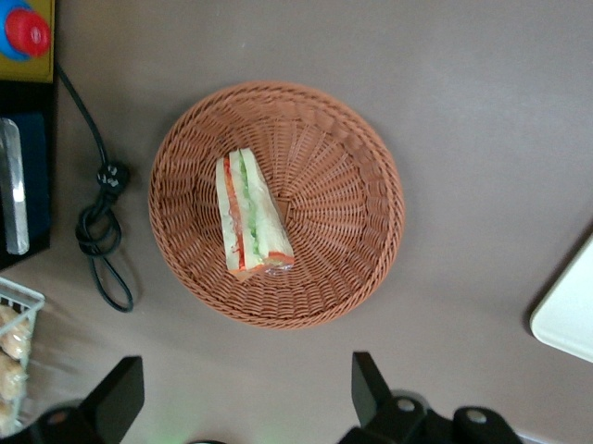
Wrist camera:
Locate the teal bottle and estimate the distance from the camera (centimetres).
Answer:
No teal bottle in view, so I can't say.
Estimate how far from the lens the basket located at [343, 213] is.
Answer:
I'd say 43.2 cm.
